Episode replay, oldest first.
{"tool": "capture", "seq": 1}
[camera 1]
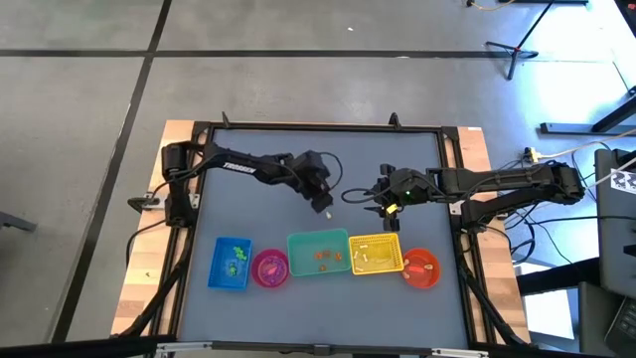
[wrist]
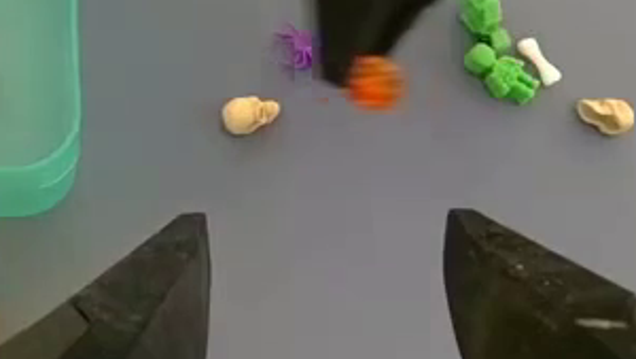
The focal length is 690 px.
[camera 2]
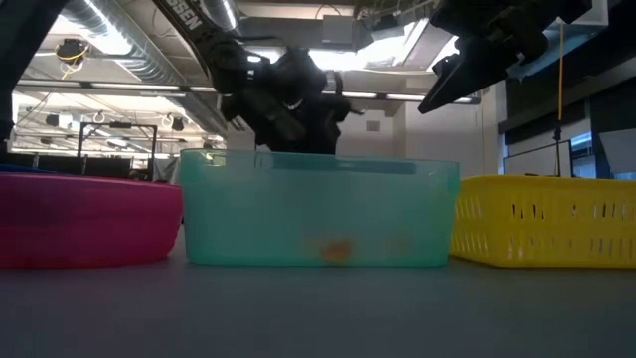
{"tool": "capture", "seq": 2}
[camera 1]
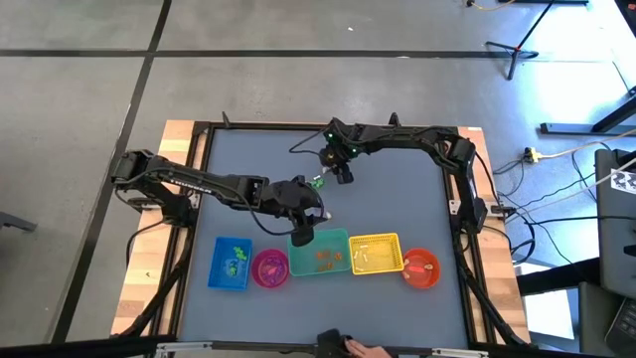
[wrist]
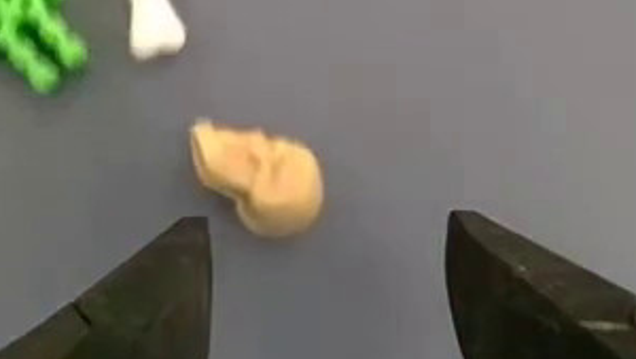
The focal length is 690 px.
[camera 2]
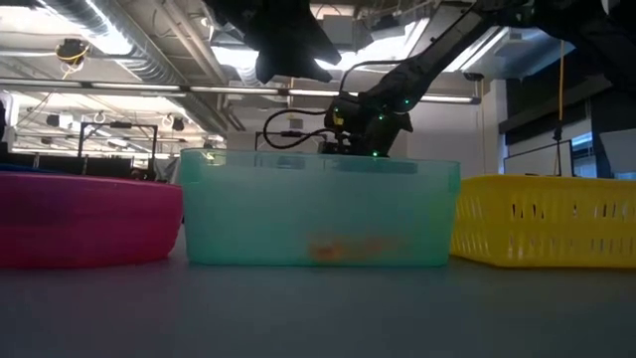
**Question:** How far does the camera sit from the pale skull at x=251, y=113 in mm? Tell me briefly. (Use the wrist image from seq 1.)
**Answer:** The depth of the pale skull at x=251, y=113 is 280 mm.

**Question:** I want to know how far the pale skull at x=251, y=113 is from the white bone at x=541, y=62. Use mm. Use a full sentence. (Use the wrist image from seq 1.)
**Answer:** The estimated distance from the white bone at x=541, y=62 to the pale skull at x=251, y=113 is 144 mm.

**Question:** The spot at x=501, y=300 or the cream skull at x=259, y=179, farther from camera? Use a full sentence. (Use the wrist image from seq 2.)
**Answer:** Measured from the camera, the farther of the spot at x=501, y=300 and the cream skull at x=259, y=179 is the cream skull at x=259, y=179.

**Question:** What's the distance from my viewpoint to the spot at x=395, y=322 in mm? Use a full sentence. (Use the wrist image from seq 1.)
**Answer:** The spot at x=395, y=322 has a depth from the camera of 275 mm.

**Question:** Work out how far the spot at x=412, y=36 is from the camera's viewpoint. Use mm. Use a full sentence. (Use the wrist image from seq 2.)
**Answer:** From where the picture was taken, the spot at x=412, y=36 is about 133 mm away.

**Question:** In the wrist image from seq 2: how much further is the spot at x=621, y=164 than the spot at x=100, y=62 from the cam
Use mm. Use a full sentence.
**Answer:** The depth offset of the spot at x=621, y=164 relative to the spot at x=100, y=62 is 28 mm.

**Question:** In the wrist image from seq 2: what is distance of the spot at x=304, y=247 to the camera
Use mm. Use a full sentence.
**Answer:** The distance between the lens and the spot at x=304, y=247 is 126 mm.

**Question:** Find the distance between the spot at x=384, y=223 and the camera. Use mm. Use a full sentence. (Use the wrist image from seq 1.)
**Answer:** The distance from the camera to the spot at x=384, y=223 is 289 mm.

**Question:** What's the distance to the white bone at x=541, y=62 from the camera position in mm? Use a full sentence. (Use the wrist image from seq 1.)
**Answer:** The white bone at x=541, y=62 has a depth from the camera of 331 mm.

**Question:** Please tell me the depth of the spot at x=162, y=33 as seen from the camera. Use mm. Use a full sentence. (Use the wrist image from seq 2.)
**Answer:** The spot at x=162, y=33 has a depth from the camera of 115 mm.

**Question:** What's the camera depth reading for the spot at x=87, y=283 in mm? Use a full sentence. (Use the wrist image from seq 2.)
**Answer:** The estimated depth of the spot at x=87, y=283 from the camera is 116 mm.

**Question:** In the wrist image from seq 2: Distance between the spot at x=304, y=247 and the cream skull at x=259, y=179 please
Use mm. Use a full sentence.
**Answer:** From the spot at x=304, y=247 to the cream skull at x=259, y=179 it is 19 mm.

